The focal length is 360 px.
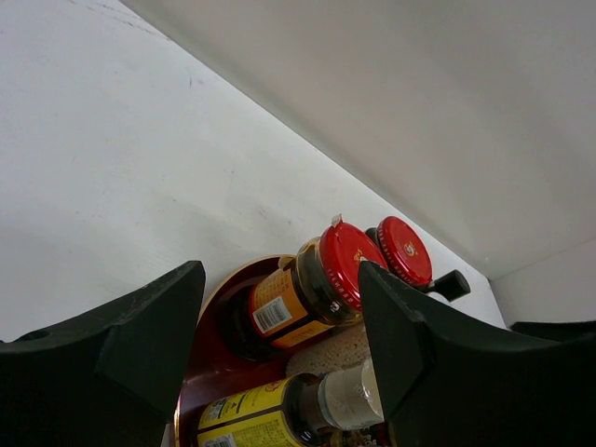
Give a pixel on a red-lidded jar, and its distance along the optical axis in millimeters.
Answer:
[316,284], 235 millimeters

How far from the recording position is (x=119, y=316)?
88 millimetres

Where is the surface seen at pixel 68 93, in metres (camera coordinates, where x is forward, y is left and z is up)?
(0.327, 0.203, 0.123)

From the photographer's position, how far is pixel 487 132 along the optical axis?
61.4 cm

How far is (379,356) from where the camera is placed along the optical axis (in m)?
0.115

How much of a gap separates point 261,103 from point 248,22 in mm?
116

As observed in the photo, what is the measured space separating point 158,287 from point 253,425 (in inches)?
5.13

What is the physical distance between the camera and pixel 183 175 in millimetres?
373

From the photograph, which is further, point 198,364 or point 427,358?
point 198,364

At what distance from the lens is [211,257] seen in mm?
343

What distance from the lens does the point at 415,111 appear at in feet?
1.942

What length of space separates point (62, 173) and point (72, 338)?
0.262 m

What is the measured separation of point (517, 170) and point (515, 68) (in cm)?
20.9

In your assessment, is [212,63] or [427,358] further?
[212,63]

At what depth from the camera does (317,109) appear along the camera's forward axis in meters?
0.598

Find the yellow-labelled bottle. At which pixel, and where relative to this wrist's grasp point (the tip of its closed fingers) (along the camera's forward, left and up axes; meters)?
(262, 419), offset (0.048, 0.011, -0.088)

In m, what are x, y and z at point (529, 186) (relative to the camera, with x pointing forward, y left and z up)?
(0.698, -0.462, 0.082)

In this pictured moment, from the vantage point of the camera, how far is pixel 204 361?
27.9 centimetres

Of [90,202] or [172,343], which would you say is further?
[90,202]
